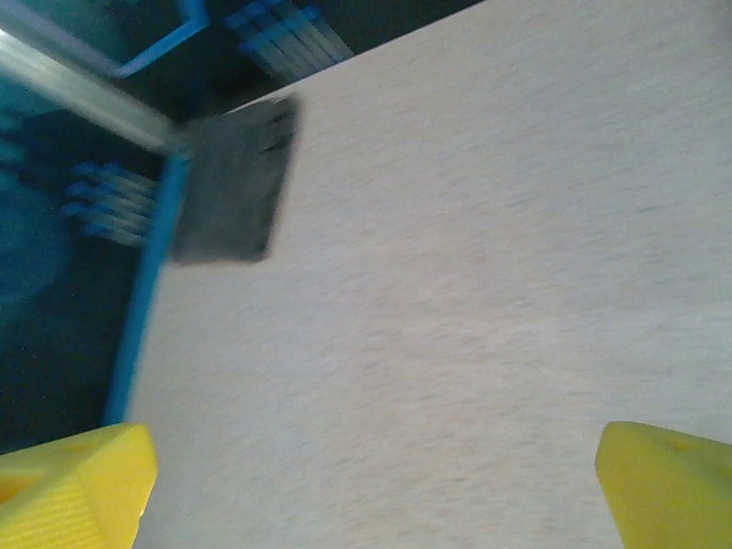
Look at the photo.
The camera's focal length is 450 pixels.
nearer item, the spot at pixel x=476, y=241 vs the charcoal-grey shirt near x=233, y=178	the spot at pixel x=476, y=241
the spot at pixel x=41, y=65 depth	69.0 cm
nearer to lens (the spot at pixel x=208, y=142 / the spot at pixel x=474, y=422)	the spot at pixel x=474, y=422
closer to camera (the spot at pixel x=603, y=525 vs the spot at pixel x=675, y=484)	the spot at pixel x=675, y=484
